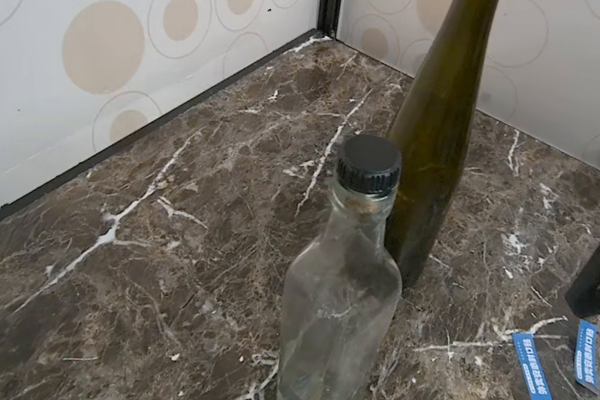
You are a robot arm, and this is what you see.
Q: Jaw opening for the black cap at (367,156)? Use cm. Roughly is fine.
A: 3 cm.
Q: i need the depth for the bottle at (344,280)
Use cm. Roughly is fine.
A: 24 cm.
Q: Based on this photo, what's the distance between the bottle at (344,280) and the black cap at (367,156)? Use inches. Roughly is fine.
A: 3 in.
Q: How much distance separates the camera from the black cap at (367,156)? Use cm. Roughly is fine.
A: 20 cm.
